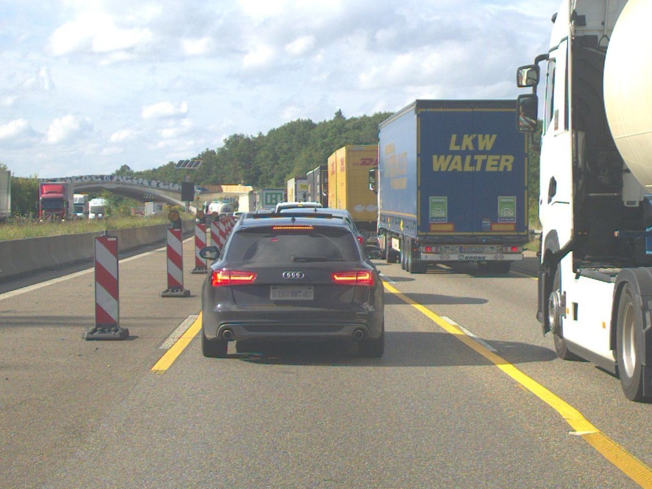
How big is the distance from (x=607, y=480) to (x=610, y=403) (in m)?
3.96

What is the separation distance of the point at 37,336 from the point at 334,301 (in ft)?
16.5

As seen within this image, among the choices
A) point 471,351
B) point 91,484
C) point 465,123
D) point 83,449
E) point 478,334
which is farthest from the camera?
point 465,123

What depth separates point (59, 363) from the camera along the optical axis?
1693 cm

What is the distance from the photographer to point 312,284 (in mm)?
16669

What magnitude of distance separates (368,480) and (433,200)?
29.1 metres

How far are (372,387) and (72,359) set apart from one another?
156 inches

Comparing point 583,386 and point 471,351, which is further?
point 471,351

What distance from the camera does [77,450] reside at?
11.0m

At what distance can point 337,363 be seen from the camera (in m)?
17.2

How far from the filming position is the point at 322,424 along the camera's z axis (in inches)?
487

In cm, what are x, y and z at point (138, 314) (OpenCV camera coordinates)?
(-267, 100, 2465)

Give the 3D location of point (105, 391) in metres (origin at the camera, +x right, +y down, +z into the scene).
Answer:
(-1.83, 1.22, 14.45)

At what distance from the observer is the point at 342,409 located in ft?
43.5

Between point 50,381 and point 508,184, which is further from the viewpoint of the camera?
point 508,184

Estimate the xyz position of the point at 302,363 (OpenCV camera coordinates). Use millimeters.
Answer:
(-230, 1171, 17251)

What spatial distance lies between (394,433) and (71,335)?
905 cm

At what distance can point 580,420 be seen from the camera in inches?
500

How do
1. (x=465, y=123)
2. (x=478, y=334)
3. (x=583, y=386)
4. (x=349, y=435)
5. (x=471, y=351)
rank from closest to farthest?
(x=349, y=435)
(x=583, y=386)
(x=471, y=351)
(x=478, y=334)
(x=465, y=123)

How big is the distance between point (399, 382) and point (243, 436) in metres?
3.84

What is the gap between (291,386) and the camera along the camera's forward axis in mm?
14830

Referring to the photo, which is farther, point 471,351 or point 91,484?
point 471,351

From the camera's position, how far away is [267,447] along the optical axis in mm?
11179
